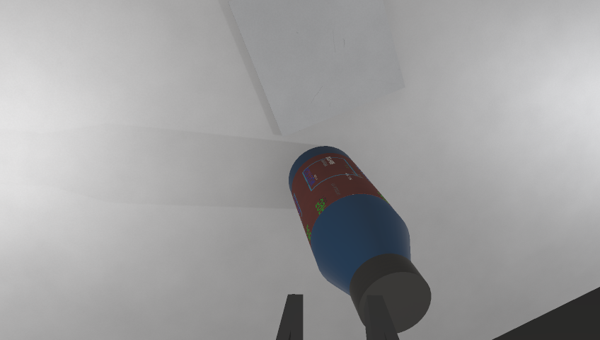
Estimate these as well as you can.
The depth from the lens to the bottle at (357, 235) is 7 in.
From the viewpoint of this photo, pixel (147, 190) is 10 in away.
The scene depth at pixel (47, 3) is 9 in.
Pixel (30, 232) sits 10 in from the camera.
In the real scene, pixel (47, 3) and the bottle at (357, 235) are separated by 8 in, point to point.
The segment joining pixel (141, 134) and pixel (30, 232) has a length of 4 in.
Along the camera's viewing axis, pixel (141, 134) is 10 in out.
